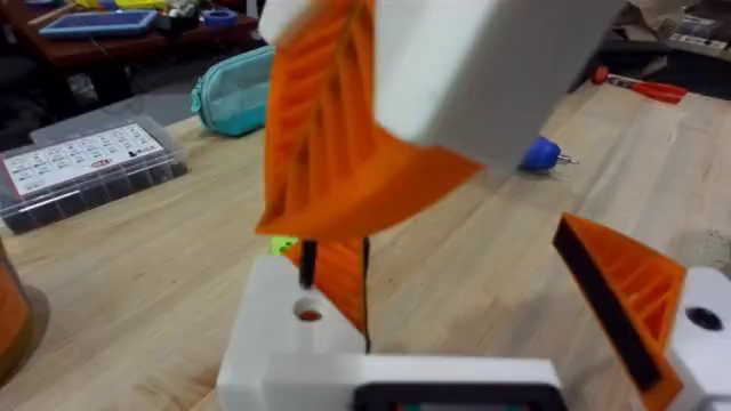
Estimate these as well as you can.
In the actual world, the orange wedge near (623, 290) is how far from the teal pouch near (234, 91)? A rough figure will do. Tell me briefly.
Answer: Somewhere around 22in.
Where along the depth axis is the orange wedge near (623, 290), counting from the camera? A rough figure will do. Tell me briefly.
Answer: About 5in.
Work out how far the teal pouch near (234, 91) is from the camera's viewpoint. A rough figure will do. Answer in a sentence.
Answer: Its depth is about 23in.
Has pixel (409, 260) got more than 40in of space between it and the camera? Reply YES or NO.
Answer: NO.
Find out if pixel (400, 341) is farther than 10in from the camera
Reply YES or NO.
Answer: YES.
How much further from the camera does pixel (615, 203) appear to be than pixel (417, 255)? A rough figure will do. Answer in a sentence.
Answer: It's 3in deeper.
distance camera pixel (57, 31)
A rough figure will do. Tell me briefly.
Answer: Roughly 50in from the viewpoint.
